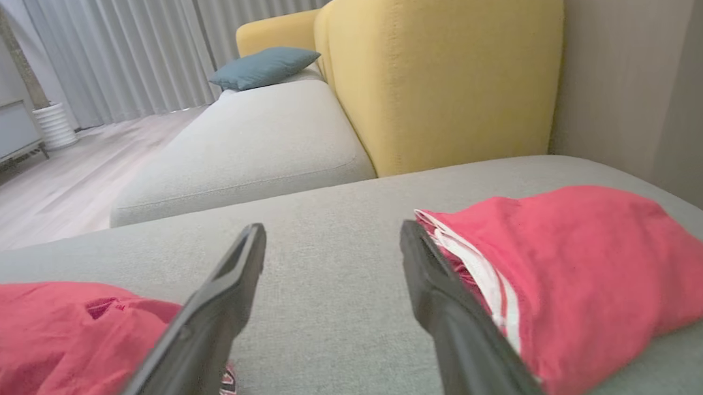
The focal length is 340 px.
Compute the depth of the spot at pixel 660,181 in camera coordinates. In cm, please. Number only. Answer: 49
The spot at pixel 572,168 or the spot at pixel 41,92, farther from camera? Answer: spot at pixel 41,92
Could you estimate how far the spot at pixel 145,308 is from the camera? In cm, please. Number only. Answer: 20
